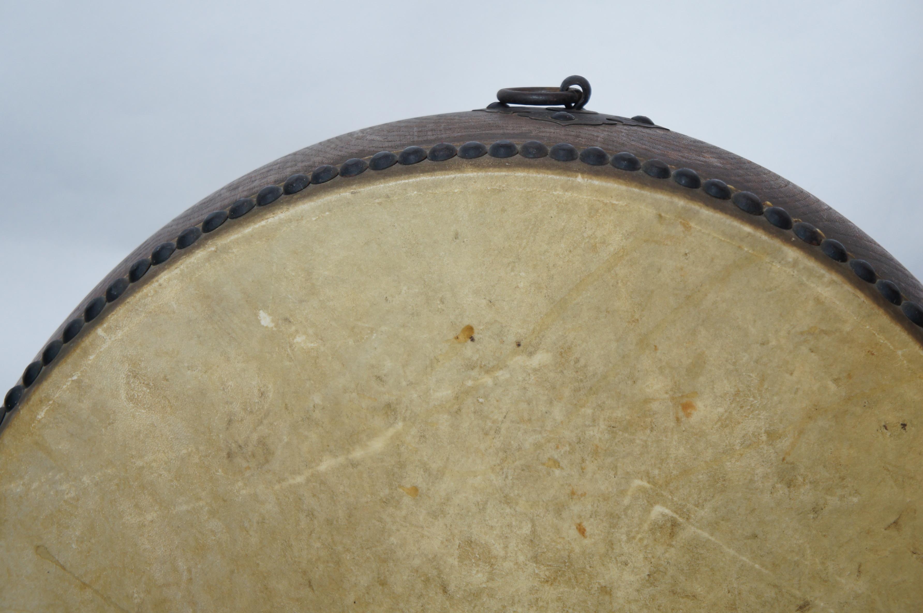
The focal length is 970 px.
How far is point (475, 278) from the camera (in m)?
0.533
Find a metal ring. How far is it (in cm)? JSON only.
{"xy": [549, 94], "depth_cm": 65.4}
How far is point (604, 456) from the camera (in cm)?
54.1
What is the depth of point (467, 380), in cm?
54.2
